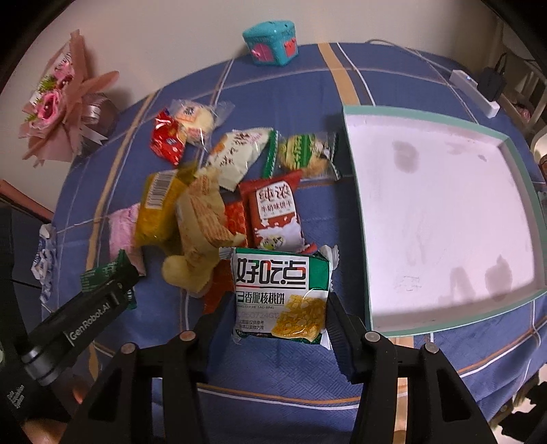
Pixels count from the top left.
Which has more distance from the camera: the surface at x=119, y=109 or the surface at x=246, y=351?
surface at x=119, y=109

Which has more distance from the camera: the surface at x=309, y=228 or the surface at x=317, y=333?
surface at x=309, y=228

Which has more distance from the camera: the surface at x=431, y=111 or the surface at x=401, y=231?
surface at x=431, y=111

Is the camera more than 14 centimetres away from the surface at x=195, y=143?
Yes

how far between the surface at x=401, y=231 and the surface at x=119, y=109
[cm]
74.2

